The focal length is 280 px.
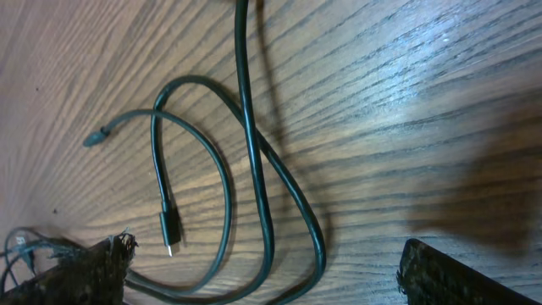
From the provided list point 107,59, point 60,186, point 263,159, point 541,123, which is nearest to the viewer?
point 541,123

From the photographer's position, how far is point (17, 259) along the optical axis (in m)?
0.421

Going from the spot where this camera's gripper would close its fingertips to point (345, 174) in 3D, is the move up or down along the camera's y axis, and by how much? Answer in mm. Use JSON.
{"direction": "up", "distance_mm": 25}

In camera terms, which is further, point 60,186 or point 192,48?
point 60,186

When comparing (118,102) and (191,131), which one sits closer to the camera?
(191,131)

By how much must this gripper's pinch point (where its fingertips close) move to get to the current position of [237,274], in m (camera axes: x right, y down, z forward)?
(-0.019, 0.041, 0.073)

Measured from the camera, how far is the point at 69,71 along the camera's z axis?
0.234 m

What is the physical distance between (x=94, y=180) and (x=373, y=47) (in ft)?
0.823

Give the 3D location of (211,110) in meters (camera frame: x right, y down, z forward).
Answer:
(-0.032, -0.023, 0.155)

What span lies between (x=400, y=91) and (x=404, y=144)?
2.0 centimetres

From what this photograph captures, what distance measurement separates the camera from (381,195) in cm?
11.4

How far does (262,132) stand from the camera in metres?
0.139

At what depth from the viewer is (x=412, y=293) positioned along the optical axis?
0.089 meters

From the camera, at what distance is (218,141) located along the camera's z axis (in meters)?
0.156

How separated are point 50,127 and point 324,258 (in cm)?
29.8

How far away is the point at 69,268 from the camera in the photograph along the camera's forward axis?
6.8 centimetres

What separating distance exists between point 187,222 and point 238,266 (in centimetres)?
4.6

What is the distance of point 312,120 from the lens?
0.407 feet

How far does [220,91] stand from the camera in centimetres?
14.7

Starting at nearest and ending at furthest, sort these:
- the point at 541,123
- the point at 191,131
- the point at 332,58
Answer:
1. the point at 541,123
2. the point at 332,58
3. the point at 191,131

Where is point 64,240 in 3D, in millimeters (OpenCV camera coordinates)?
(-233, 102, 311)

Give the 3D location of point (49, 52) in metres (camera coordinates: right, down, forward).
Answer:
(-0.200, -0.090, 0.247)

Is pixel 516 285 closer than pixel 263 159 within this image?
Yes

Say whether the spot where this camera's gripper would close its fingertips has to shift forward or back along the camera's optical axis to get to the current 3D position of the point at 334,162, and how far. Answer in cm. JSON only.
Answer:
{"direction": "forward", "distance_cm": 2.7}

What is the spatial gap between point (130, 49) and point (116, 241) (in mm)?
144

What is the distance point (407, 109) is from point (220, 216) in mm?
118

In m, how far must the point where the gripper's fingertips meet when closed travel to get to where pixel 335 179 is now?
0.047
